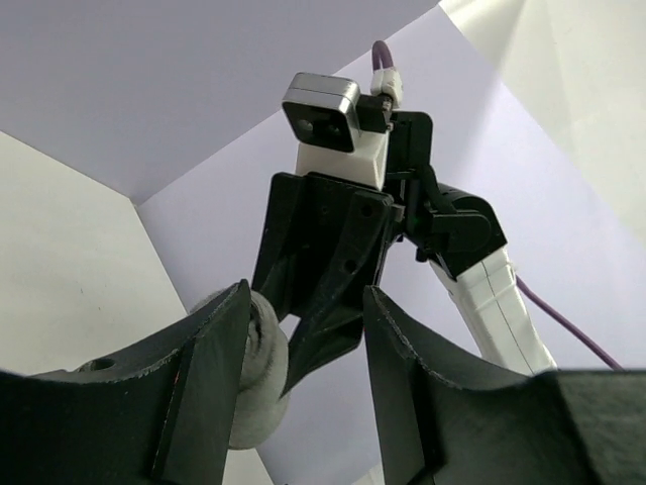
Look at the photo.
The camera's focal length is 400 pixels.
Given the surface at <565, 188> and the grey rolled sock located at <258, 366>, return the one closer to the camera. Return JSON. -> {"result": "grey rolled sock located at <258, 366>"}
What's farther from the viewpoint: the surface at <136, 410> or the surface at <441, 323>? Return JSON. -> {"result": "surface at <441, 323>"}
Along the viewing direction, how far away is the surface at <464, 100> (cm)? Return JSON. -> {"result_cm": 88.0}
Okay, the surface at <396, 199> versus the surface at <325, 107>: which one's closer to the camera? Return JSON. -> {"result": "surface at <325, 107>"}
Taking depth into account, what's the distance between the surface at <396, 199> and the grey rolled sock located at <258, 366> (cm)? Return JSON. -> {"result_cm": 20.8}
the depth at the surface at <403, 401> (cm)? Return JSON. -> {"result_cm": 7.9}
